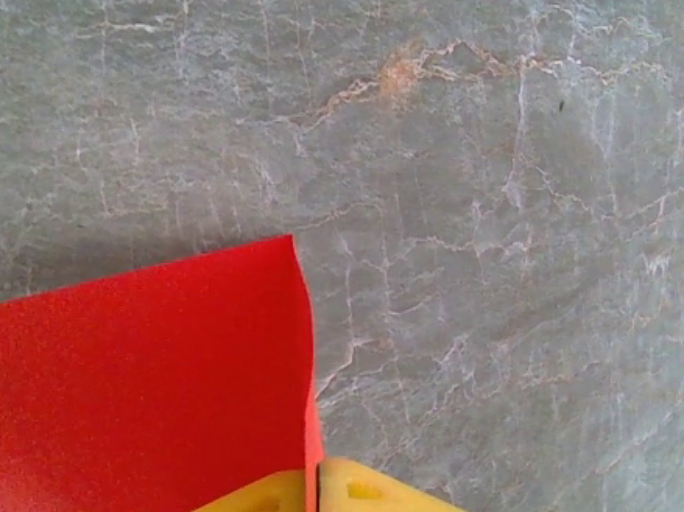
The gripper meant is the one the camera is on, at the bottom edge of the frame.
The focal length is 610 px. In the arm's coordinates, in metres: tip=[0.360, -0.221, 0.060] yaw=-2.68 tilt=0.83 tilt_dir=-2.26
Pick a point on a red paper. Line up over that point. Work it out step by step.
Red paper: pixel (11, 438)
Going straight down, the gripper lands at: (178, 418)
Gap right in the image ≈ -0.031 m
Gap up in the image ≈ 0.004 m
Image right, in the arm's axes = (cos(yaw), sin(yaw)) = (cos(-2.68), sin(-2.68)) = (-0.895, -0.445)
Image up, in the arm's axes = (-sin(yaw), cos(yaw)) = (0.445, -0.895)
Move = gap right · image right + gap up · image up = -0.031 · (-0.895, -0.445) + 0.004 · (0.445, -0.895) = (0.030, 0.010) m
New position = tip + move = (0.360, -0.221) + (0.030, 0.010) = (0.390, -0.211) m
Length of the move = √(0.030² + 0.010²) = 0.032 m
Lined up before moving (within 0.02 m)? 0.032 ≥ 0.02, so no
